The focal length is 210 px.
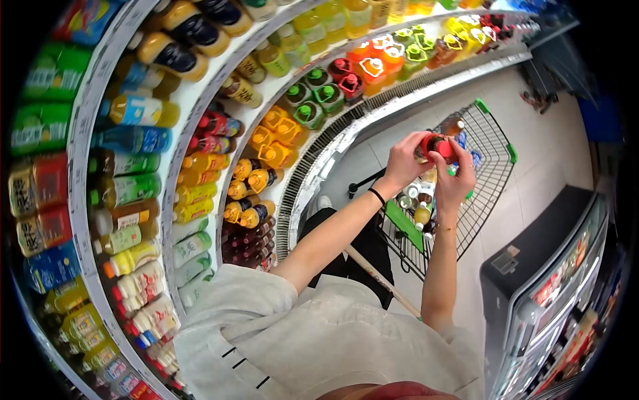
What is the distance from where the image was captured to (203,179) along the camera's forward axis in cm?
62.1

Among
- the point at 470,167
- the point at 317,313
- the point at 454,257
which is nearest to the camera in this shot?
the point at 317,313

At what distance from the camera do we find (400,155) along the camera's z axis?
1.302ft

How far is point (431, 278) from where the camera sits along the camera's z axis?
1.245ft

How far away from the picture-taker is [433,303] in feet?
1.180

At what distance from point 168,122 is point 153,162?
4.18 inches

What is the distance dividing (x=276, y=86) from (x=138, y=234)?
2.055 feet

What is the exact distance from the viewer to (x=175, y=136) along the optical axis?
15.19 inches

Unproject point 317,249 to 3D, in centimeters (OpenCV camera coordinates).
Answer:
(-0.3, 9.9, 39.7)

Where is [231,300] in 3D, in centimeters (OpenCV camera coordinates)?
(-11.9, 13.8, 23.8)

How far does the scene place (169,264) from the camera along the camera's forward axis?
49.5cm

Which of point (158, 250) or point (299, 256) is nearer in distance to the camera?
point (299, 256)

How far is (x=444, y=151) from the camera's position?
0.320 metres

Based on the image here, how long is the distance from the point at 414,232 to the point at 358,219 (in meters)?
0.566

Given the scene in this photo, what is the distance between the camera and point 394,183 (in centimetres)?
42.0

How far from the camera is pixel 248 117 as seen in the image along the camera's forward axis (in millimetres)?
656

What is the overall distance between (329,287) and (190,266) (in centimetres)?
55.9

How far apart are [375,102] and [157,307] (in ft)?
4.222

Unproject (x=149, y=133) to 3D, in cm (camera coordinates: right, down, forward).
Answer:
(-36.2, -14.2, 31.1)

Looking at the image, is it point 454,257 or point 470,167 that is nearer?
point 470,167

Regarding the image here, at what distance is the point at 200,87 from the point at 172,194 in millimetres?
289

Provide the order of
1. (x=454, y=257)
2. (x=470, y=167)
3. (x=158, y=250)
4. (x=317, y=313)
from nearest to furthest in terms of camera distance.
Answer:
(x=317, y=313) → (x=470, y=167) → (x=454, y=257) → (x=158, y=250)

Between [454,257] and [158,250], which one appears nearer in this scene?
[454,257]
